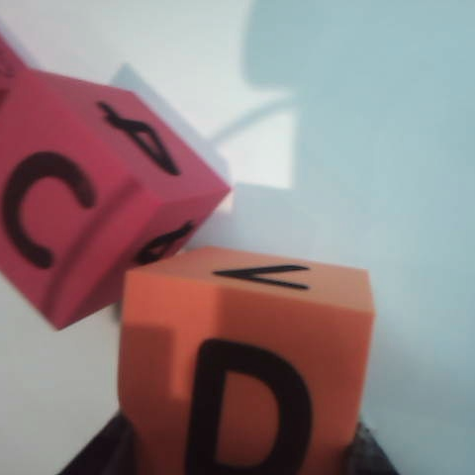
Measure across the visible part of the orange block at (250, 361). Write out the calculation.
Physical size ≈ 5.0 cm
Edges: (120, 361), (366, 361)
Size in the image = 366 - 120 = 246 px
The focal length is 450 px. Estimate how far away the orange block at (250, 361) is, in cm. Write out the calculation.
Depth = focal length · physical size / size in the image = 450 · 5.0 / 246 = 9.1 cm
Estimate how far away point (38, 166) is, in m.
0.121
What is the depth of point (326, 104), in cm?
14.8
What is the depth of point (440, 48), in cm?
13.6
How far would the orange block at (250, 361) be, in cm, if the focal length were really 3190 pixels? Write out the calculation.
Depth = focal length · physical size / size in the image = 3190 · 5.0 / 246 = 64.8 cm
